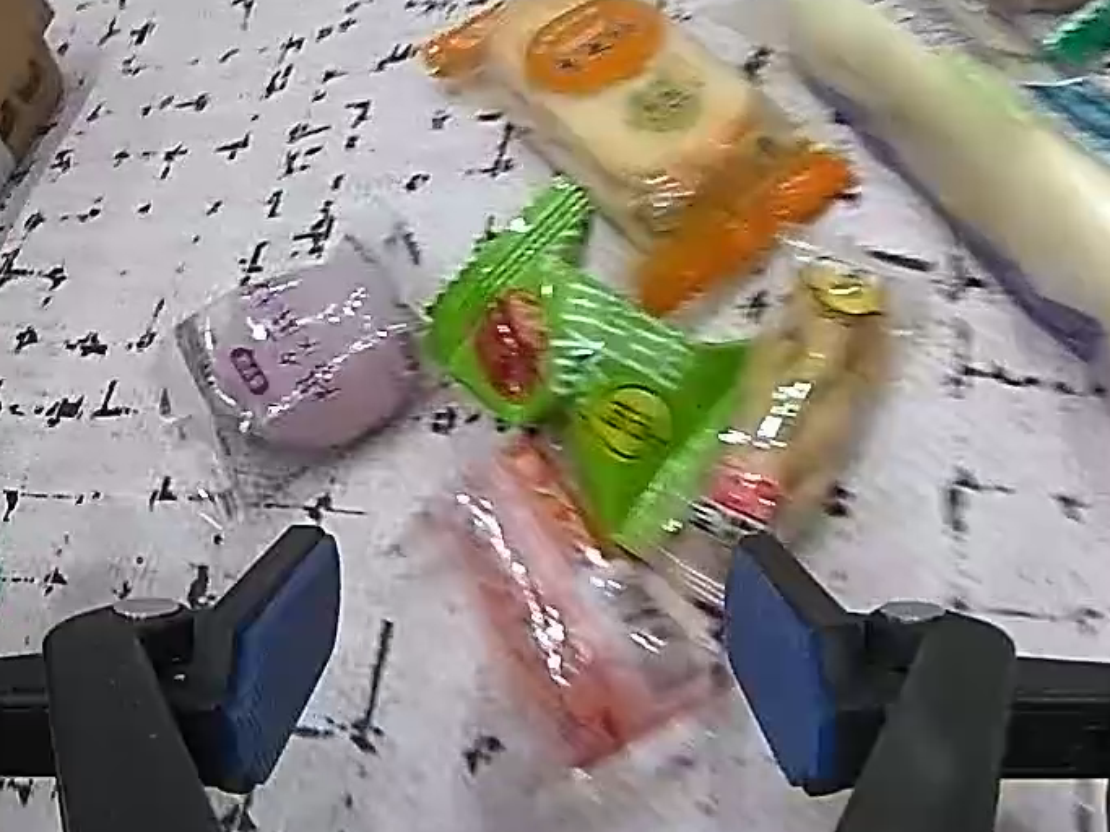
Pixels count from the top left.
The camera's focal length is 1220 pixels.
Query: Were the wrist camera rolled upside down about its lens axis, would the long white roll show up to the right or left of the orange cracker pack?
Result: Left
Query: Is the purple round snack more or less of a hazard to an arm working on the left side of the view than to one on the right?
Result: More
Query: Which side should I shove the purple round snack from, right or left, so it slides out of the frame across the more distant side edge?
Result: Left
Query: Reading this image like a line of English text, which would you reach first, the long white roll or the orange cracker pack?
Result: The orange cracker pack
